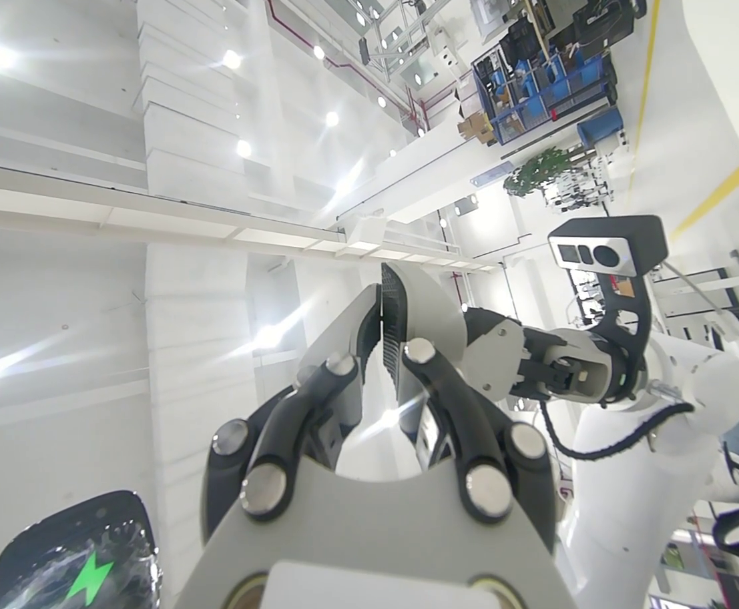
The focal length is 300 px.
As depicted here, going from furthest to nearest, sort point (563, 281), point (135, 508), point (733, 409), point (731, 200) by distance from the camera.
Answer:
1. point (563, 281)
2. point (731, 200)
3. point (135, 508)
4. point (733, 409)

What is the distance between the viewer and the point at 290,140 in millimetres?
5147

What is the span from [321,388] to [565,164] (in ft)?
20.383

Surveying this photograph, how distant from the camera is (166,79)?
3.688m

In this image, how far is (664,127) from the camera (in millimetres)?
2670

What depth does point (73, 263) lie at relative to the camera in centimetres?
367.9

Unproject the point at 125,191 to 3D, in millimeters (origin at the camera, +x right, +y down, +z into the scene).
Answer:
(-2862, -1351, 3524)

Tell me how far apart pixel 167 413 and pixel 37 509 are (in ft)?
4.060

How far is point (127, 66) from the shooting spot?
3.649 metres

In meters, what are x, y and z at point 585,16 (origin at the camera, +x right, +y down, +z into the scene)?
(2.119, -2.834, 2.580)

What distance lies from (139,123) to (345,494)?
531.9 cm

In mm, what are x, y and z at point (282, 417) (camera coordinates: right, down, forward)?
(-21, 27, 76)

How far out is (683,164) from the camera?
2.562m

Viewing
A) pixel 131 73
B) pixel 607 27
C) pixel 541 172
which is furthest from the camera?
pixel 541 172

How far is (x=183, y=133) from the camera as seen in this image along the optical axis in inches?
150.54

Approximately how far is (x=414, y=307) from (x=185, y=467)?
5140 millimetres

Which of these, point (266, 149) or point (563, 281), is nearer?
point (266, 149)

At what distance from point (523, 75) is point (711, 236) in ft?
10.270

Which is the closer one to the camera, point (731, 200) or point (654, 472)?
point (654, 472)

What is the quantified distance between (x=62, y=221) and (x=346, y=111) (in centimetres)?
505.8

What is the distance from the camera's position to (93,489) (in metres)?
3.574

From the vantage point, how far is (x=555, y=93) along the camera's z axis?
12.830ft

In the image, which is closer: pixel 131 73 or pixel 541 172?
pixel 131 73
